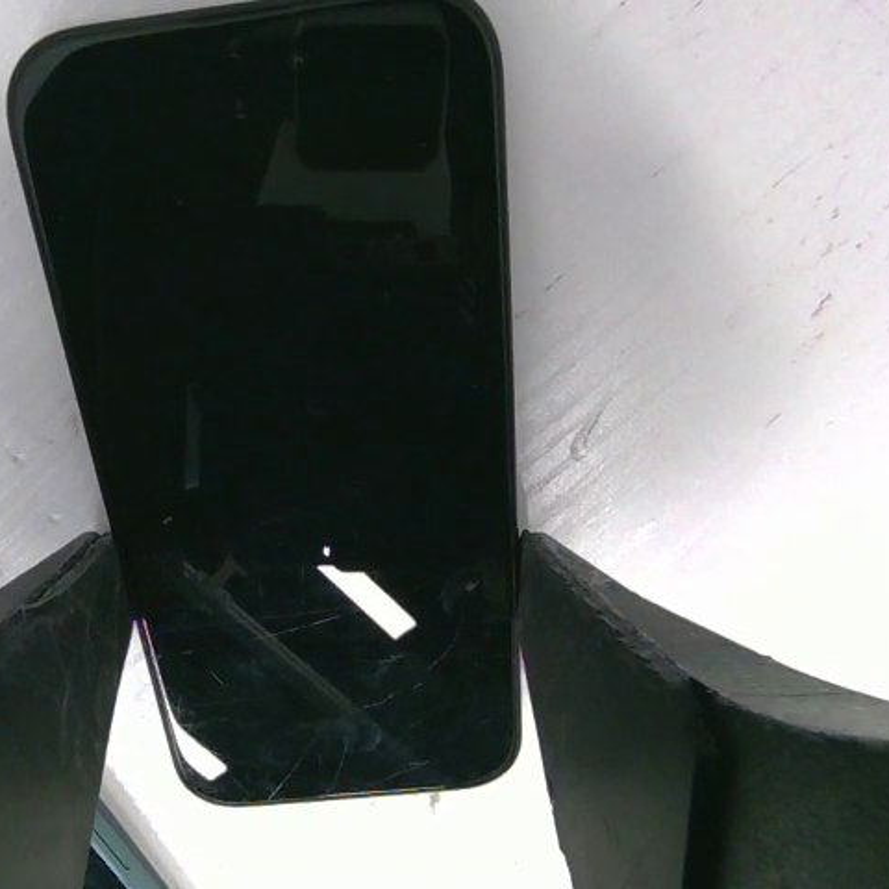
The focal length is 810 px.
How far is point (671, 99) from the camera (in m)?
0.126
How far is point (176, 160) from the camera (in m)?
0.122
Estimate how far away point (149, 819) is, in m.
0.179
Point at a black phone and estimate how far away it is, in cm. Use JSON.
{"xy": [260, 143], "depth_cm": 12.1}
